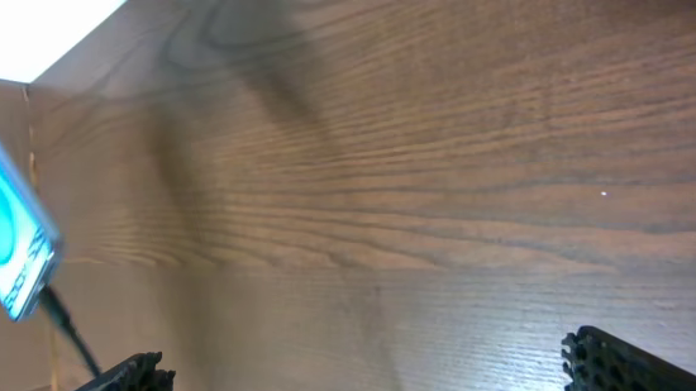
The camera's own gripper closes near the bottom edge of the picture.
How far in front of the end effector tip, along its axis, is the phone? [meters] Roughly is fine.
0.13 m.

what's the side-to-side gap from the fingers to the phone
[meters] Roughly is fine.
Left by 0.19 m.

